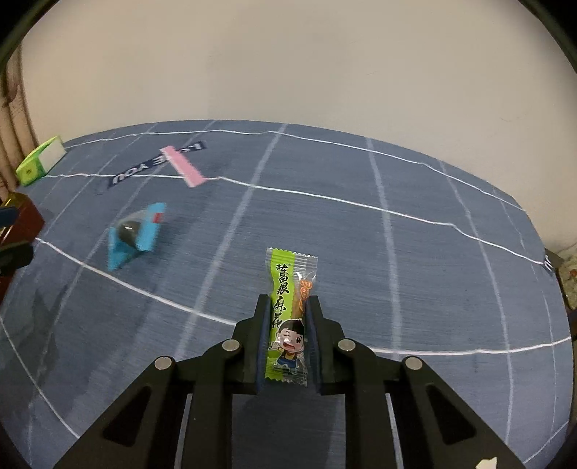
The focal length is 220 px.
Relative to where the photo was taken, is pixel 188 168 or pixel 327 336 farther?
pixel 188 168

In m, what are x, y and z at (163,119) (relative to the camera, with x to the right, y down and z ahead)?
(-0.237, -0.221, 0.337)

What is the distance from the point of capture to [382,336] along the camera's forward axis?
11.7cm

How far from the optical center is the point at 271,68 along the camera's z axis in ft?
0.85

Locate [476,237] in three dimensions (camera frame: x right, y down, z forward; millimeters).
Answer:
(204, 1, 181)

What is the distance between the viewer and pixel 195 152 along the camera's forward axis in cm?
24.9

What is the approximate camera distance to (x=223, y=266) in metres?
0.14

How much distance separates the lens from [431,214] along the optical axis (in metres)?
0.20

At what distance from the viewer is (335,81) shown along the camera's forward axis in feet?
0.85

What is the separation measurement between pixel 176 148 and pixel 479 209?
0.41 m

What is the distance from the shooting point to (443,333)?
116mm

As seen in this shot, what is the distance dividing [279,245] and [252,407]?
0.11m

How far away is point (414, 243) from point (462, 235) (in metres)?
0.08

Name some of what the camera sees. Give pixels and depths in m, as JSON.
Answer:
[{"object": "cloth", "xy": [398, 274], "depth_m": 0.148}, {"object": "green snack", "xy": [291, 307], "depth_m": 0.110}]

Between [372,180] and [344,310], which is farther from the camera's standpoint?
[372,180]

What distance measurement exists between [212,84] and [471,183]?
440mm

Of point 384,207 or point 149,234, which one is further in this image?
point 384,207

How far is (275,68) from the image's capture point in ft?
0.85
